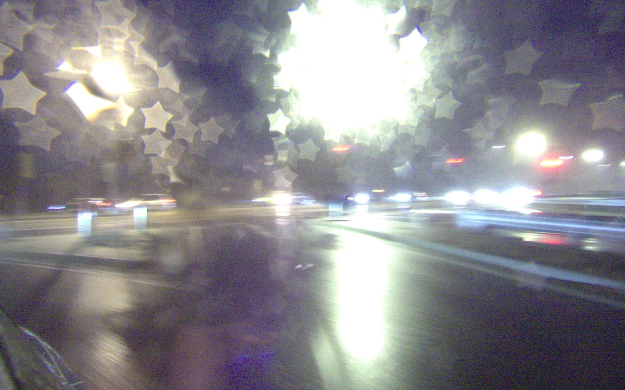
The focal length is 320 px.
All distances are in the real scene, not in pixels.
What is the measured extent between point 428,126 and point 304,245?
16156 millimetres

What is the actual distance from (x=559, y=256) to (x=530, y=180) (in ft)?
114

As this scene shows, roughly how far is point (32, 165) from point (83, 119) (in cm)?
3318

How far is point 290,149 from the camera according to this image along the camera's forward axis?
62.3 metres

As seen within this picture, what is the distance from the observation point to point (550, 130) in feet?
75.7

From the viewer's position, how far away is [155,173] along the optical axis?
4952 centimetres

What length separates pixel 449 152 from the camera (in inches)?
836

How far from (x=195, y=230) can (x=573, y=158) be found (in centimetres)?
2505

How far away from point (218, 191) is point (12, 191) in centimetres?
2399

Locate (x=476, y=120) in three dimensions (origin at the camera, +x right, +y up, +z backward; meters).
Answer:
(10.61, 4.48, -20.43)

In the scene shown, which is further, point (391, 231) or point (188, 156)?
point (188, 156)

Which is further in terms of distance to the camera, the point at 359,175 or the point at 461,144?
the point at 359,175

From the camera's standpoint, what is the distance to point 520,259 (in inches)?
228

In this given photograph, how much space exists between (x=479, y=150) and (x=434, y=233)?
44.5 feet

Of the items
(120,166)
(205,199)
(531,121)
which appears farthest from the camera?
(205,199)

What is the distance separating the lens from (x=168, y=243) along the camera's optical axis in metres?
9.35

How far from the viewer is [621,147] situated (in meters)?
45.5

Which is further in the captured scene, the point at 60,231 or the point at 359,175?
the point at 359,175

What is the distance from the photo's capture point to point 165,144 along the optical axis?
161 feet

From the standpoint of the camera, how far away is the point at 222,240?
10792 mm

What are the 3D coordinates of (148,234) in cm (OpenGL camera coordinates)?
(-555, -140, -1135)

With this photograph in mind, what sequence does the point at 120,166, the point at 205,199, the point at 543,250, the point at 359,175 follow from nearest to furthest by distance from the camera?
the point at 543,250 → the point at 120,166 → the point at 359,175 → the point at 205,199

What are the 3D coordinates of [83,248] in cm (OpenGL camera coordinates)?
(-587, -139, -849)
